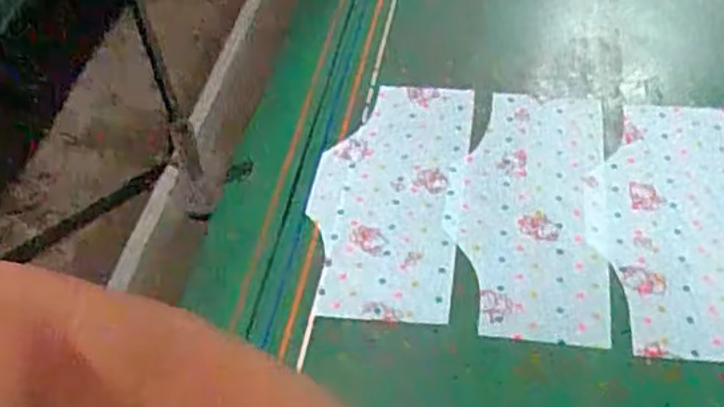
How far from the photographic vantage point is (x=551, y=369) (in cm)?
56.9

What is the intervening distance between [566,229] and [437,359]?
6.66 inches

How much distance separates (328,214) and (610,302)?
0.25 metres

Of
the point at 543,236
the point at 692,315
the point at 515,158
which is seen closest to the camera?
the point at 692,315

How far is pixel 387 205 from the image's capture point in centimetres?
69.8

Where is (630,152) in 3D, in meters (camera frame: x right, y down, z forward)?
(0.250, -0.048, 0.719)

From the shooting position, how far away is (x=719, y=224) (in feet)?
2.13

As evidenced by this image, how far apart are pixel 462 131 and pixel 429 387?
0.936 ft

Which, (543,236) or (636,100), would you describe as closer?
(543,236)

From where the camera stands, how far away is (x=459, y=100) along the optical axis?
0.79m

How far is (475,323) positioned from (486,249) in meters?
0.07

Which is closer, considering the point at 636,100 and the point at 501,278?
the point at 501,278

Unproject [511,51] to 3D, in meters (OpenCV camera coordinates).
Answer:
(0.206, -0.210, 1.063)

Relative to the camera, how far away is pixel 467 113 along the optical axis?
2.543ft

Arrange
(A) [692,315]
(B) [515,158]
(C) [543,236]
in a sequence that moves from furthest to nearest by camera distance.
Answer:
1. (B) [515,158]
2. (C) [543,236]
3. (A) [692,315]

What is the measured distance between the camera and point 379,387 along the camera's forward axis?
0.58 m

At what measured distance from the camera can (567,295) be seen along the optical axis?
614 millimetres

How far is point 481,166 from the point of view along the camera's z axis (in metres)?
0.72

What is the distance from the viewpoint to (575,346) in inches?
22.94

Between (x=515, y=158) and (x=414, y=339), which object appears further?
(x=515, y=158)

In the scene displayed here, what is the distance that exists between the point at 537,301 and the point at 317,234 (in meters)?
0.20

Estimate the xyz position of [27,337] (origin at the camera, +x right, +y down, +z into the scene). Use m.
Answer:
(-0.153, 0.061, 0.352)

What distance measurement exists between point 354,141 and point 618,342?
1.024 ft
